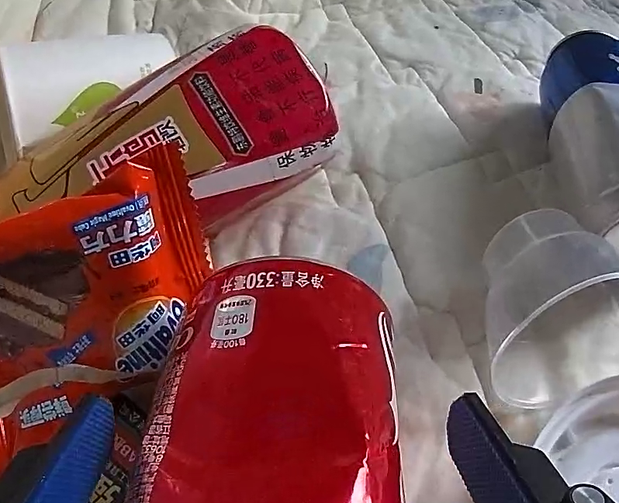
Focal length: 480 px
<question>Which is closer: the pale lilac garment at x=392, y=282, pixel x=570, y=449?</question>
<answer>No pale lilac garment in view</answer>
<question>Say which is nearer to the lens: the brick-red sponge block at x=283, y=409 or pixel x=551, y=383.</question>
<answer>No brick-red sponge block in this image</answer>
